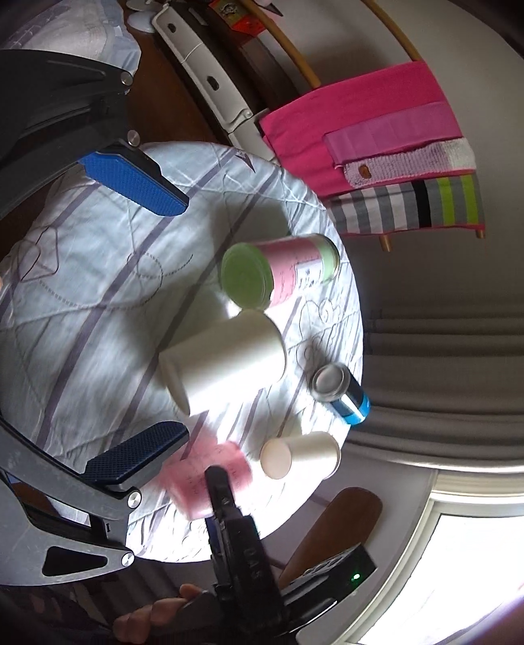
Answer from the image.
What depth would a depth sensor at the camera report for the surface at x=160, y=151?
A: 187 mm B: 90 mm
A
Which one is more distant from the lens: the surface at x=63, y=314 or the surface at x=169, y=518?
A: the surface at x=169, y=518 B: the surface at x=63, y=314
A
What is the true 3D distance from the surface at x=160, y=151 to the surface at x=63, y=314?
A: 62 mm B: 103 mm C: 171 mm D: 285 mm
C
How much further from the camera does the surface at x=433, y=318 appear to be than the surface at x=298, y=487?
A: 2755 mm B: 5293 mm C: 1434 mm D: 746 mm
D
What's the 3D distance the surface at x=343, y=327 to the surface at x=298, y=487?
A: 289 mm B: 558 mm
A
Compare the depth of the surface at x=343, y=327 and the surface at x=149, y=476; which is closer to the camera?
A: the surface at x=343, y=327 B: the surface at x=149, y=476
B
